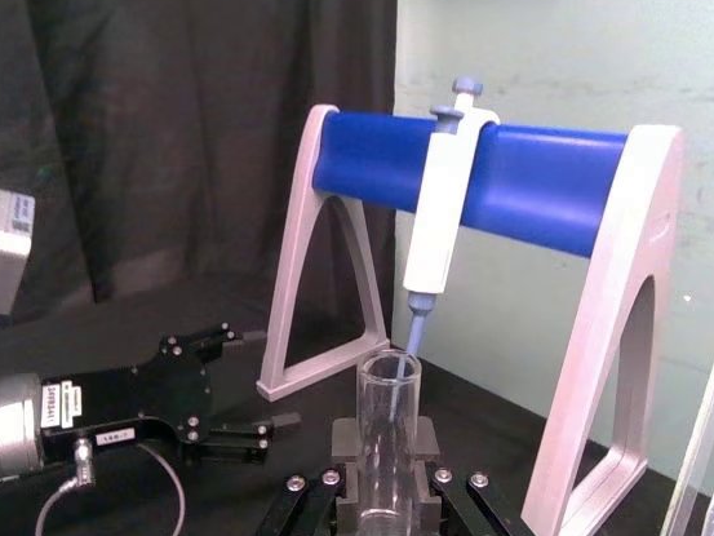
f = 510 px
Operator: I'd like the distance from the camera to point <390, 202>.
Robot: 39.3 cm
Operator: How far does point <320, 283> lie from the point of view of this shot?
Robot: 93.2 cm
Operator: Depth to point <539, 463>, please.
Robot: 30.3 cm
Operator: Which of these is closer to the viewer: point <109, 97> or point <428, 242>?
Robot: point <428, 242>
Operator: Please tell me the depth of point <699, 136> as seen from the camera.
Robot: 58.9 cm
